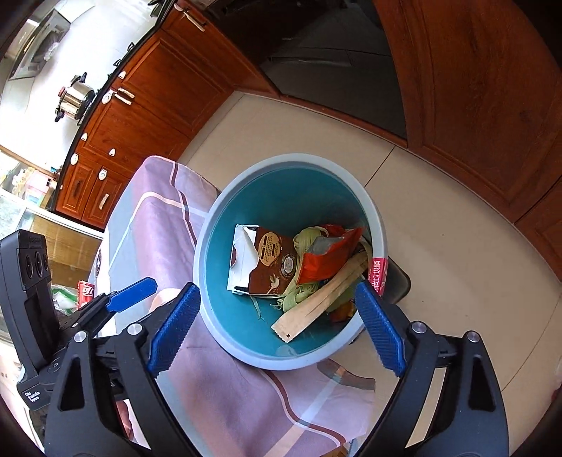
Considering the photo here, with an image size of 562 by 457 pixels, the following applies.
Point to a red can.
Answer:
[85, 291]

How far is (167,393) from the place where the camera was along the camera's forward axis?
6.50 inches

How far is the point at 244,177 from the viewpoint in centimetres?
26.8

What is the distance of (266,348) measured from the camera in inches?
8.45

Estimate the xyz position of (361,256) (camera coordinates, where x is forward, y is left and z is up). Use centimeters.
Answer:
(32.3, -13.3, -4.7)

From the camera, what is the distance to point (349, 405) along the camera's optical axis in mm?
222

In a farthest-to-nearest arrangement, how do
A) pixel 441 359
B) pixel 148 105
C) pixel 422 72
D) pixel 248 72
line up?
pixel 148 105
pixel 248 72
pixel 422 72
pixel 441 359

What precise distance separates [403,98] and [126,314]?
2.148ft

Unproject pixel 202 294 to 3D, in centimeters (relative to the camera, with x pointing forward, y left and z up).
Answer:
(25.1, 9.5, -8.5)

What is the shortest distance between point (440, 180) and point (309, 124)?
0.56 meters

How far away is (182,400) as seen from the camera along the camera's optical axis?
15.0cm

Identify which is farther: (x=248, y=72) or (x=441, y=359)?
(x=248, y=72)

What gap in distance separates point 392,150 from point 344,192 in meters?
0.52

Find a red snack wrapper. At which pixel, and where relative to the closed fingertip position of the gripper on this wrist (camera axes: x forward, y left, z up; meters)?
[326, 256], offset (0.160, -0.065, -0.004)

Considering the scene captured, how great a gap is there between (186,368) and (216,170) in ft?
3.41

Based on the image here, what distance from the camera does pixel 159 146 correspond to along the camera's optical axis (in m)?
1.09

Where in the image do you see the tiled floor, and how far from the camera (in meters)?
(438, 246), 0.459 meters

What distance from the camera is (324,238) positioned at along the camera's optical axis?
11.82 inches

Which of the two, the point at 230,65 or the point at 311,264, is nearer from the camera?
the point at 311,264

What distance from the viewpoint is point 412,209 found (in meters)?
0.53

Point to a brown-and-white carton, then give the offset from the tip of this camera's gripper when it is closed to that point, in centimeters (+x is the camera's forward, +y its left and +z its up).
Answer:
(266, 260), offset (19.8, 1.8, -1.5)

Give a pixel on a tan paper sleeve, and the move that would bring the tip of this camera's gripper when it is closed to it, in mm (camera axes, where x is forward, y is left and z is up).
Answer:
[316,306], offset (141, -50, -68)
